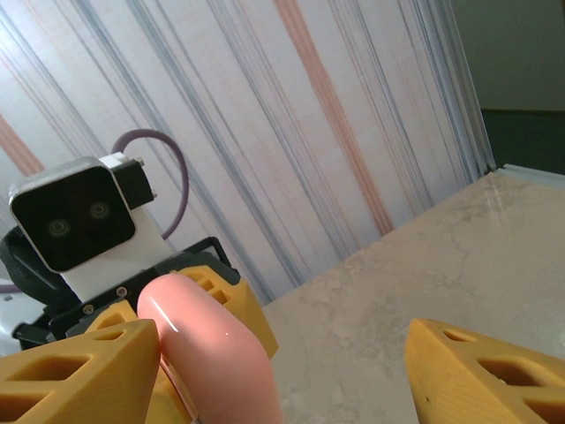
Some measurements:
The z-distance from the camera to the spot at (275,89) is 644 millimetres.
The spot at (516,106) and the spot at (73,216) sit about 3337 millimetres from each other.
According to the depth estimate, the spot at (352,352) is 489 millimetres from the camera.
